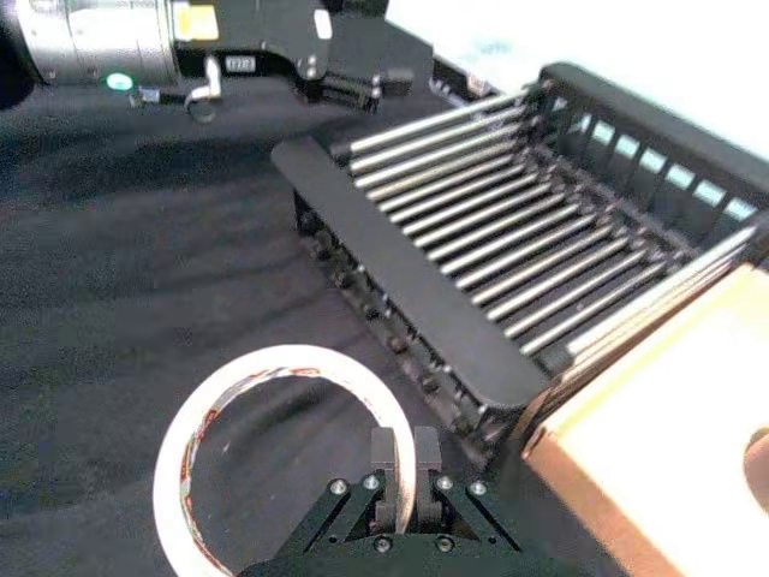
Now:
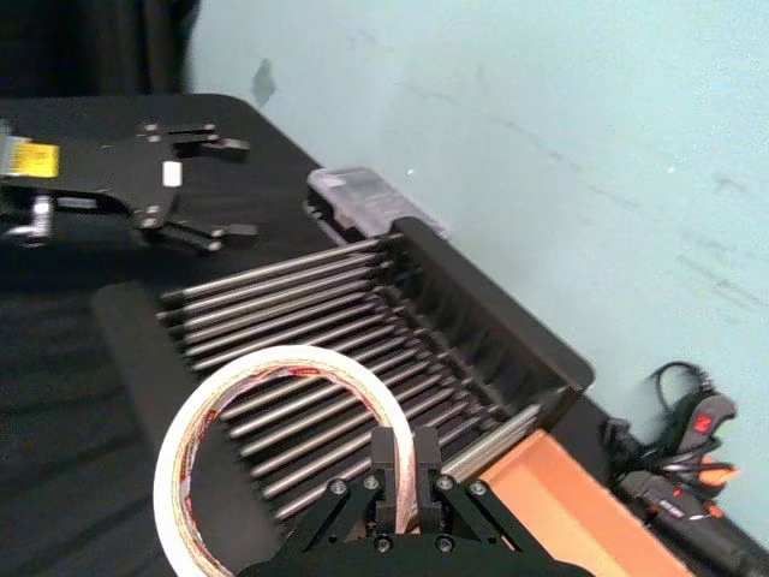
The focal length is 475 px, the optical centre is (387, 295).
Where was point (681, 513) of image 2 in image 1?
out of view
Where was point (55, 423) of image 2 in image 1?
[249, 288]
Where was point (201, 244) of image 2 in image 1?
[362, 92]
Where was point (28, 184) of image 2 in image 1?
[197, 47]
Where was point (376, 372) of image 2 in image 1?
[541, 227]
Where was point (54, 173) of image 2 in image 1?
[216, 35]
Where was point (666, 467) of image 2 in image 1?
out of view
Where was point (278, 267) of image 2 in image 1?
[432, 122]
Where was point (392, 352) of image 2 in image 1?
[551, 211]
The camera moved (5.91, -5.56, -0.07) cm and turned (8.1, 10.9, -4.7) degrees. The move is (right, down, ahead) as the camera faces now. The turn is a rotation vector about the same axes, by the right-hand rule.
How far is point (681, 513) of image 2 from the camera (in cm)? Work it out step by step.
In image 1: out of view, so can't triangulate
Depth by eye: about 33.6 cm
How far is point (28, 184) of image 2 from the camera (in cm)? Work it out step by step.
In image 1: (197, 47)
Lens distortion: small
Corrected for the turn = (197, 47) rotated by (-8.1, -10.9, 4.7) degrees = (119, 90)
Parallax in y = 90 - 184 = -94 px
Pixels from centre = 90 - 295 = -205 px
Depth = (focal length * move down - pixels from centre * move ahead) / parallax = (475 * (-5.56) - (-205) * (-0.07)) / (-94) = (-2641 - 14.35) / (-94) = -2655.35 / (-94) = 28.2 cm
